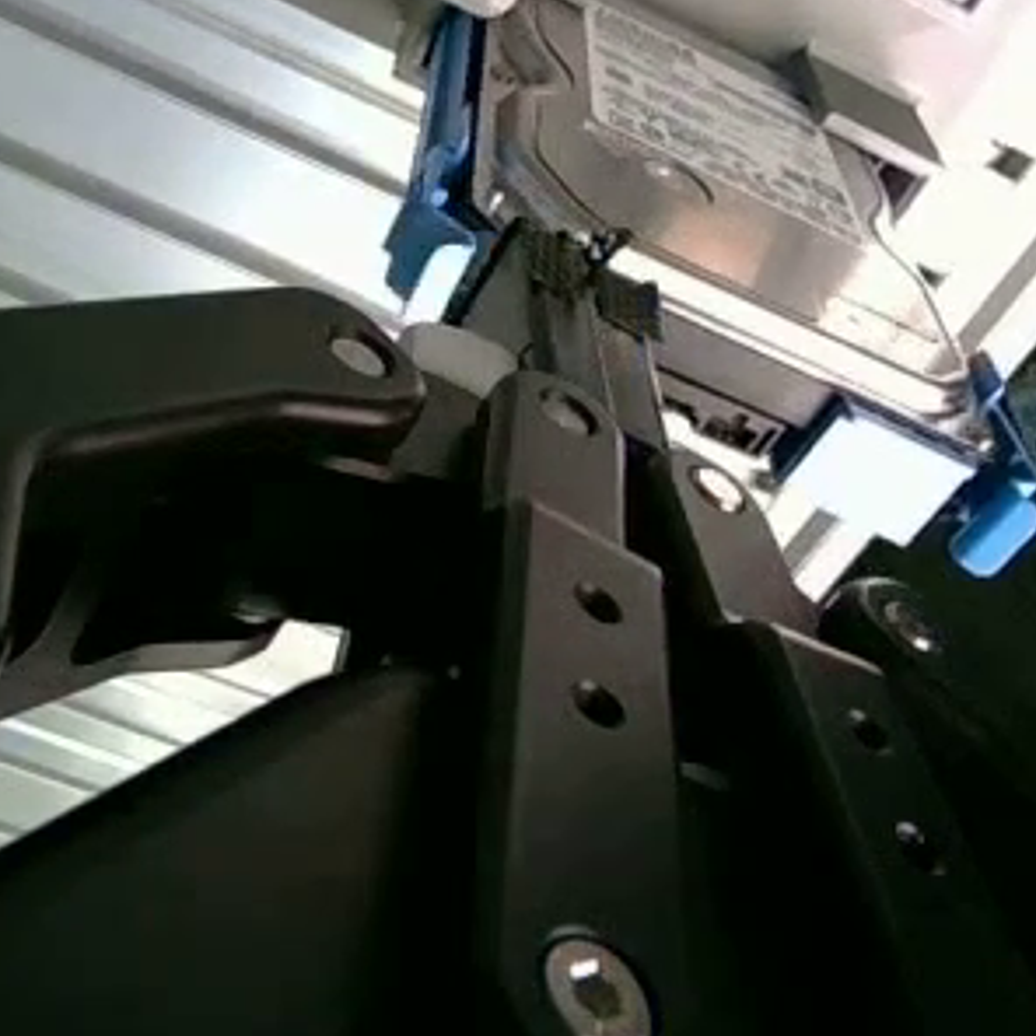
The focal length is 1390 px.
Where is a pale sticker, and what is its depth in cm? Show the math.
Location: (736, 127)
Edge pixels: (588, 61), (842, 178)
Span in pixels = sqrt((842 - 588)^2 + (178 - 61)^2) = 280 px
Actual span: about 6.1 cm
Depth = focal length * actual span / span in pixels = 1390 * 6.1 / 280 = 30.3 cm
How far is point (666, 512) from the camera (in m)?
0.13
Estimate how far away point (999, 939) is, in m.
0.08
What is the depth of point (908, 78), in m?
0.35
